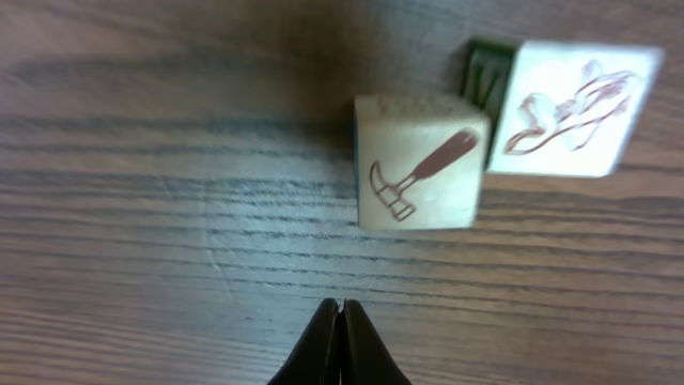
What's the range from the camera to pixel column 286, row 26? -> about 9.7 cm
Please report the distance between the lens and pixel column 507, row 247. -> about 13.1 cm
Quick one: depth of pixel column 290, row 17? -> about 9.6 cm
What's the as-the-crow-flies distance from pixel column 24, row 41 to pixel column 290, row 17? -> about 7.7 cm
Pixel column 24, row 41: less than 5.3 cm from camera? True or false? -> false
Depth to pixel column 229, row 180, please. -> about 11.8 cm
